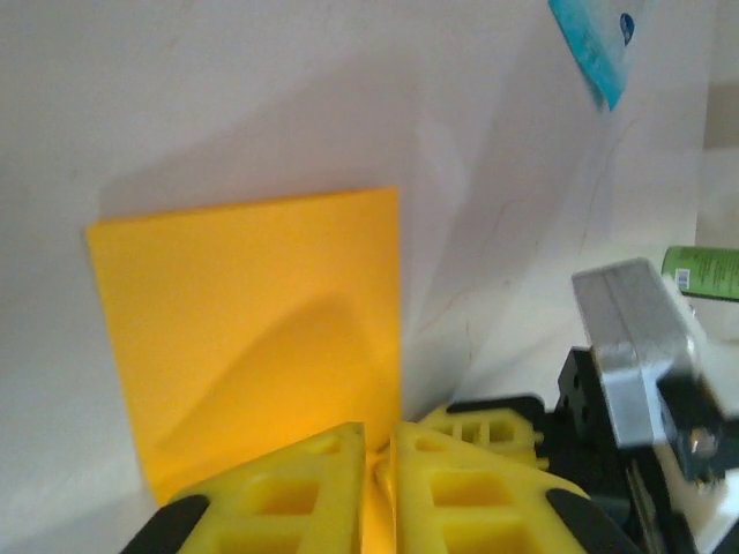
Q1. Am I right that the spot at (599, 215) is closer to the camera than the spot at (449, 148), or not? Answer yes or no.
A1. no

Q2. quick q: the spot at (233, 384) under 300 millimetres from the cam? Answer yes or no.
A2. yes

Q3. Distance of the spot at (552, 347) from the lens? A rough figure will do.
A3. Roughly 297 millimetres from the viewpoint.

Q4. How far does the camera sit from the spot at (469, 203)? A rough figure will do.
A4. 215 millimetres, roughly.

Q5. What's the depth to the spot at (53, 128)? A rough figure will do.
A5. It's roughly 103 millimetres from the lens.

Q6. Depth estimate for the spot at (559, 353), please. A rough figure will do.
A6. The depth is 305 millimetres.

